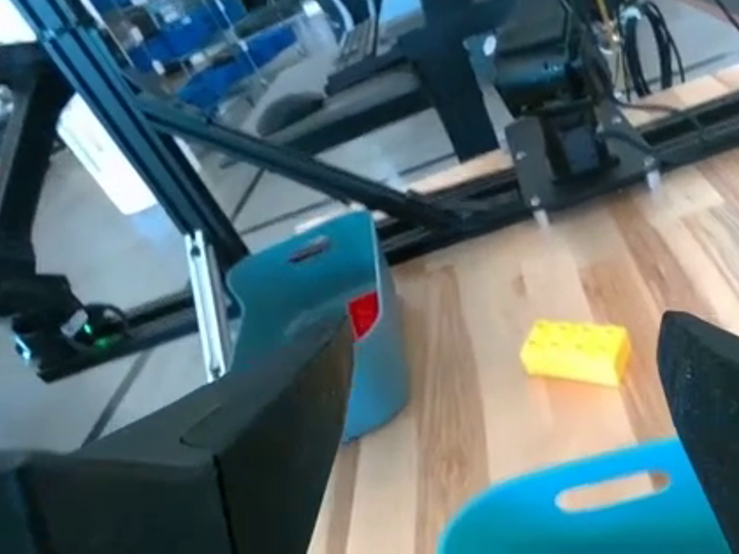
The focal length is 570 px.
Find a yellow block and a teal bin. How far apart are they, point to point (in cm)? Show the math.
Yellow block: pixel (570, 350), depth ≈ 36.2 cm
Teal bin: pixel (319, 278), depth ≈ 53.8 cm
Difference across the image ≈ 20.5 cm
Depth difference = 53.8 - 36.2 = 17.6 cm
Distance = √(difference across the image² + depth difference²) = √(20.5² + 17.6²) = 27.0 cm
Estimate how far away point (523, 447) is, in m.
0.342
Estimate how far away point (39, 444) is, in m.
2.241
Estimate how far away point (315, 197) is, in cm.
320.3
